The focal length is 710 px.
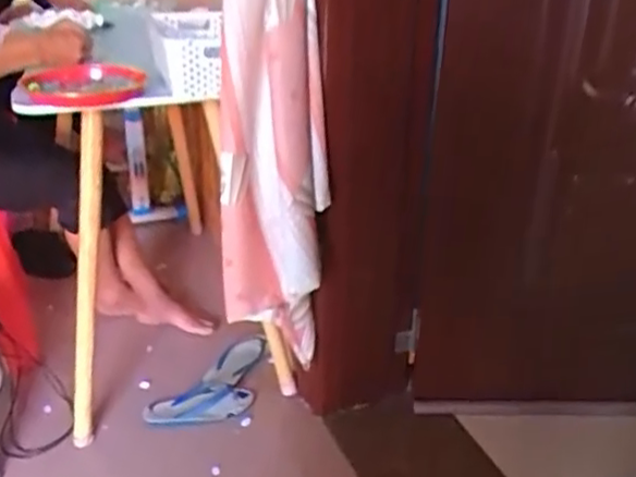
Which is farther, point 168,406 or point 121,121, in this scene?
point 121,121

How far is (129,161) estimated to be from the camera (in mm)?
2383

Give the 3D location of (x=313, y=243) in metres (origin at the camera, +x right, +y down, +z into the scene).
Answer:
(-0.009, 0.009, 1.307)

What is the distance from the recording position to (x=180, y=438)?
1592 mm

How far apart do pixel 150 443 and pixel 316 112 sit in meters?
0.847

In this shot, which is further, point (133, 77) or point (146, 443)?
point (146, 443)

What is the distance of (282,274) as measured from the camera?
1.360 m

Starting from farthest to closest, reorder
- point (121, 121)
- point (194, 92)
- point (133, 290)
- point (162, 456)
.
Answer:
point (121, 121) > point (133, 290) > point (162, 456) > point (194, 92)

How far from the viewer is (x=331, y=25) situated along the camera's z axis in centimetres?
108.6

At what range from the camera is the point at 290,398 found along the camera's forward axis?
1655mm

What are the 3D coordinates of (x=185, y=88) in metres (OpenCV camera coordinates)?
(-0.235, -0.266, 1.263)

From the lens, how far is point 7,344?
157.6cm

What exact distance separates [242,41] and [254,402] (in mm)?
849

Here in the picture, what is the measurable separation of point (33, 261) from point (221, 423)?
32.53 inches

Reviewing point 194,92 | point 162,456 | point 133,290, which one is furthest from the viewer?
point 133,290

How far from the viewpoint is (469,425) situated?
169.8 centimetres

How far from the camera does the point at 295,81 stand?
116.9 cm

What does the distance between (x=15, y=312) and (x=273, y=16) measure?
0.917 m

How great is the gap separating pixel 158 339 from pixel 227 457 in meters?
0.392

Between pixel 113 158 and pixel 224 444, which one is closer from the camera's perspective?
pixel 224 444

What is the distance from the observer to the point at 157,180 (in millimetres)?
2569

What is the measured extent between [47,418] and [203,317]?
19.16 inches

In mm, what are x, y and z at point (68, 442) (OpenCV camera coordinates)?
(-533, 436, 1529)
